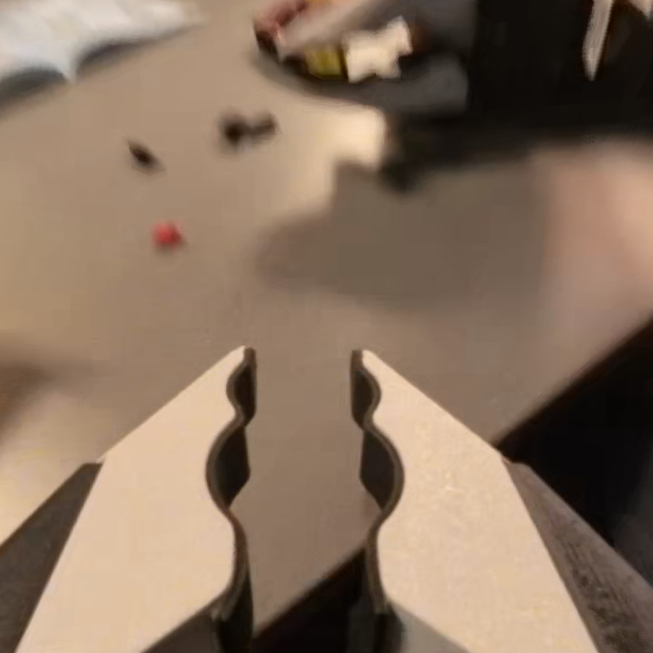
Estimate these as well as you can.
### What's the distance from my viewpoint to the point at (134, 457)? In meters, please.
0.093 meters.

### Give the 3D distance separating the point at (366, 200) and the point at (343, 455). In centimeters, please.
16.3 centimeters.

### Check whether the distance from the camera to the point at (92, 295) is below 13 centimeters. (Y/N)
N.

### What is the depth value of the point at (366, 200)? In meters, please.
0.314 meters.

